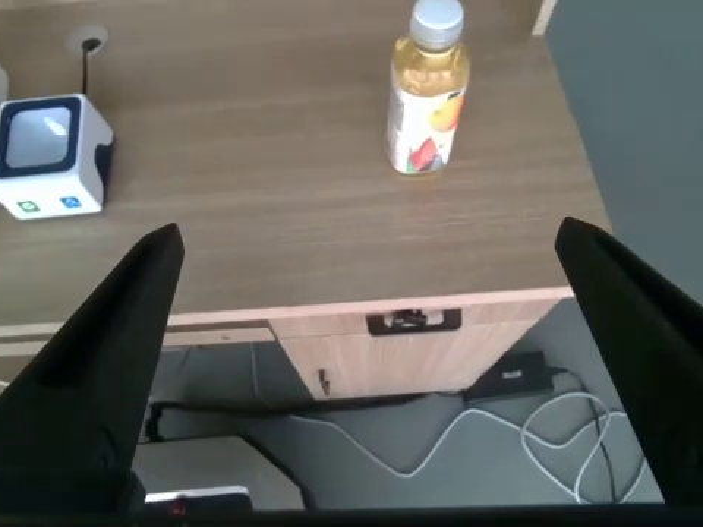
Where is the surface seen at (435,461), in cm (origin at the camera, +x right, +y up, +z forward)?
(19.0, -45.0, 109.7)

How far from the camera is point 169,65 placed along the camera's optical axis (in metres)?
0.592

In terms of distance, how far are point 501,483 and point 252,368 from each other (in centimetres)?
61.6

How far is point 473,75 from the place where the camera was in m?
0.572

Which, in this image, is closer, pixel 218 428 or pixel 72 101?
pixel 72 101

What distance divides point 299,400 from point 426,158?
759mm

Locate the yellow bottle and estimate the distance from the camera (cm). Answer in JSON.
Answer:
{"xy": [426, 90], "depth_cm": 40.6}

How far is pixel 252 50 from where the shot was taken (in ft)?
1.973

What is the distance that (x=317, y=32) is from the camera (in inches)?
24.10

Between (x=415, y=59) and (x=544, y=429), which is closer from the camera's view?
(x=415, y=59)

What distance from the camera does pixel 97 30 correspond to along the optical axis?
621 mm

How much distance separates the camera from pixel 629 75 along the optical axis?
5.054 feet

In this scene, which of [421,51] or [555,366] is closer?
[421,51]

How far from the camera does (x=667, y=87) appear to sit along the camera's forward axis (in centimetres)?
151.9

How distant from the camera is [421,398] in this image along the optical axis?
115.2 cm

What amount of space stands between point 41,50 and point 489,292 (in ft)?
2.085

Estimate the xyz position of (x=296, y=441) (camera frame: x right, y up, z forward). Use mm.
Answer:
(-127, -411, 1106)

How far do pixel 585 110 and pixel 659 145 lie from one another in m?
0.231
